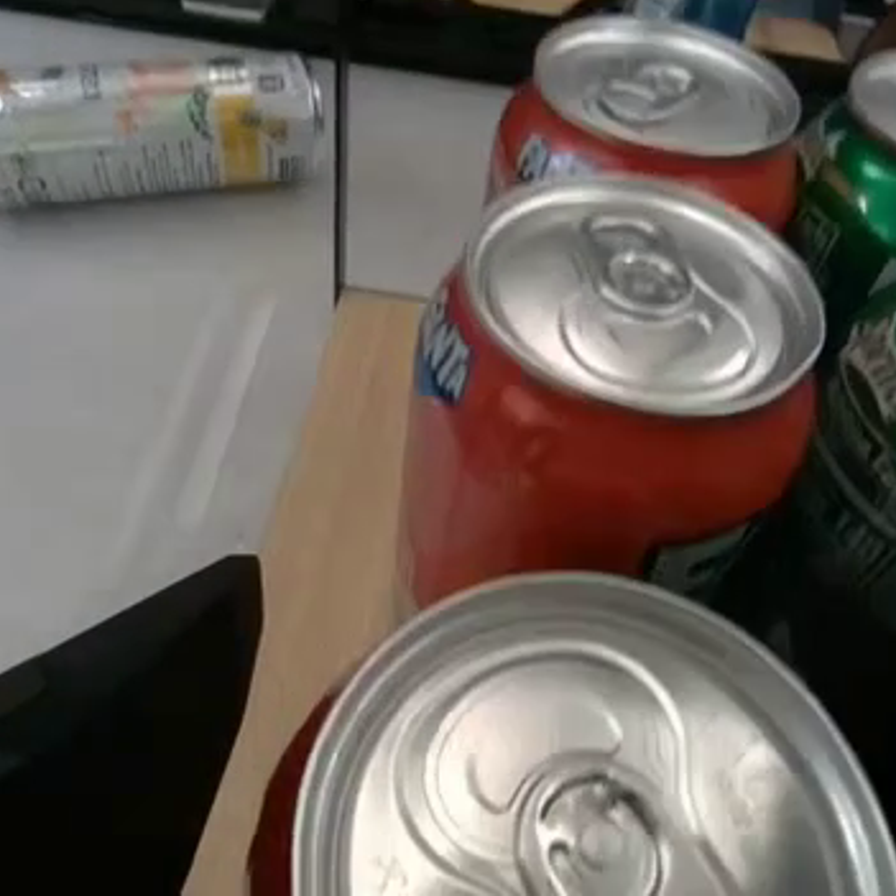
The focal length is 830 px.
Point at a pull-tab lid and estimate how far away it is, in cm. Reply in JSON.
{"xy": [639, 294], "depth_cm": 12.5}
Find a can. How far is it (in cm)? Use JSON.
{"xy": [95, 131], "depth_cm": 35.6}
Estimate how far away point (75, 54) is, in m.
0.481
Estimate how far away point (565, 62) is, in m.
0.173
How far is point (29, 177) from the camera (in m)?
0.356
